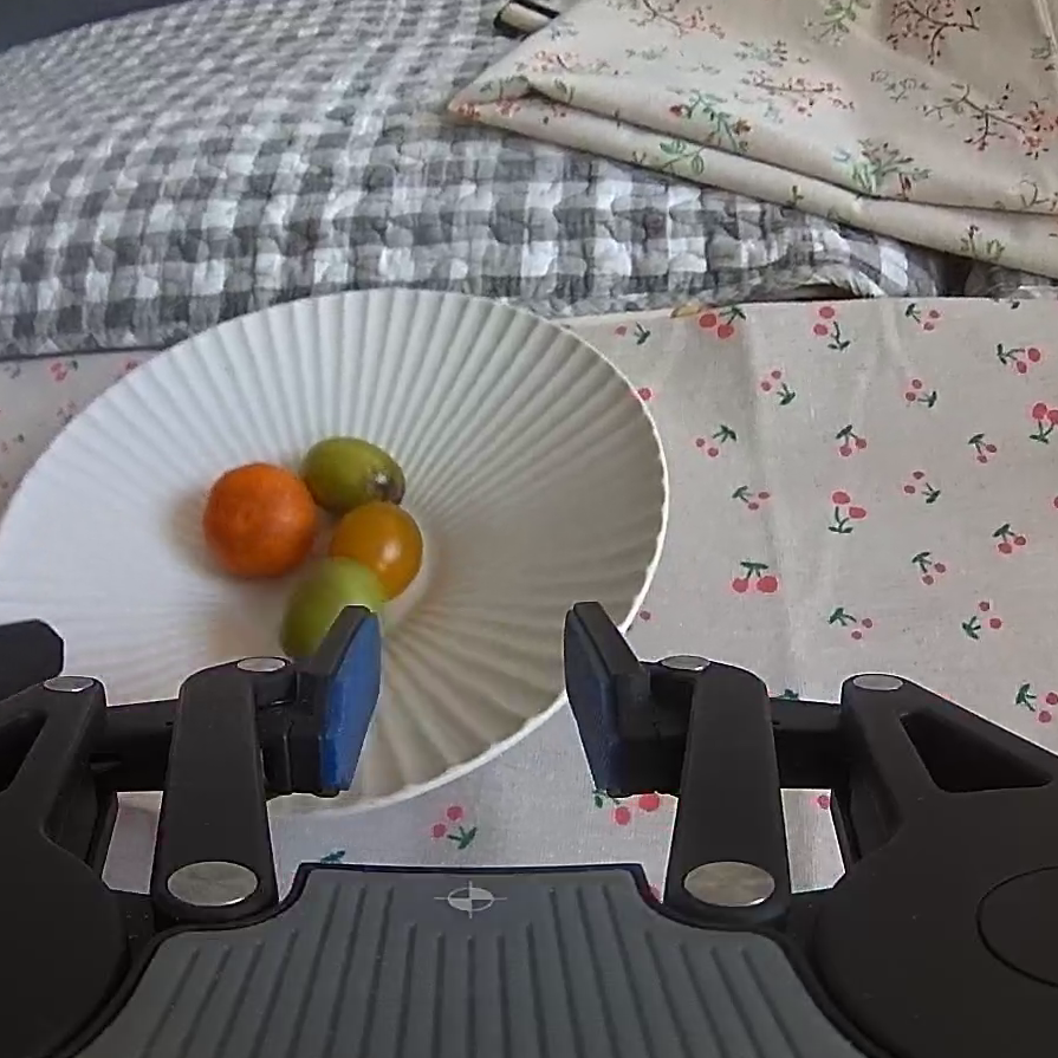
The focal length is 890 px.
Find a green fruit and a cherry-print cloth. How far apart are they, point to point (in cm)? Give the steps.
Green fruit: at (337, 581), depth ≈ 24.4 cm
Cherry-print cloth: at (1046, 512), depth ≈ 24.5 cm
Difference in the image plane ≈ 22.7 cm
Depth difference = 24.5 - 24.4 = 0.1 cm
Straight-line distance = √(difference in the image plane² + depth difference²) = √(22.7² + 0.1²) = 22.7 cm
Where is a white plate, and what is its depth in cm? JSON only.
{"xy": [527, 453], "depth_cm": 28.4}
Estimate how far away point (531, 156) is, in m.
0.39
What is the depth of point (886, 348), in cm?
30.5
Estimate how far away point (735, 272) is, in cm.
34.1
